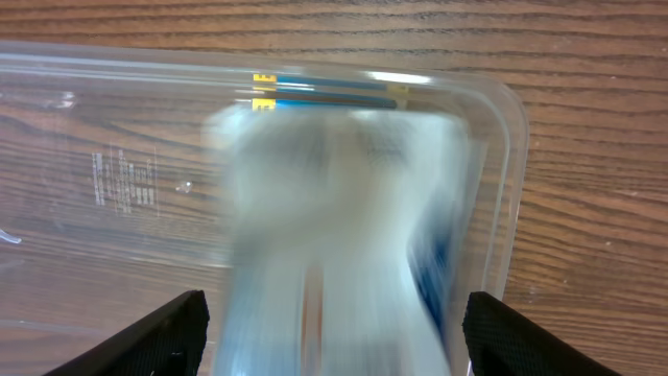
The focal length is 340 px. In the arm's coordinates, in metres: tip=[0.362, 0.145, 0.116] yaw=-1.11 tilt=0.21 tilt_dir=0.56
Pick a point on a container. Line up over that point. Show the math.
Container: at (117, 241)
Spot straight below the gripper: (336, 200)
Gap right in the picture: about -0.149 m
Gap up in the picture: about -0.033 m
Picture right, in the arm's axes = (cos(yaw), sin(yaw)) = (cos(-1.11), sin(-1.11)) = (0.445, -0.896)
Picture up, in the arm's axes = (-sin(yaw), cos(yaw)) = (0.896, 0.445)
Move = gap right * picture right + gap up * picture up = -0.149 * (0.445, -0.896) + (-0.033) * (0.896, 0.445) = (-0.096, 0.119) m
Goal = tip + move = (0.362, 0.145) + (-0.096, 0.119) = (0.266, 0.264) m
Length of the move = sqrt((-0.096)^2 + 0.119^2) = 0.153 m
Already lined up (within 0.02 m)? 0.153 >= 0.02, so no
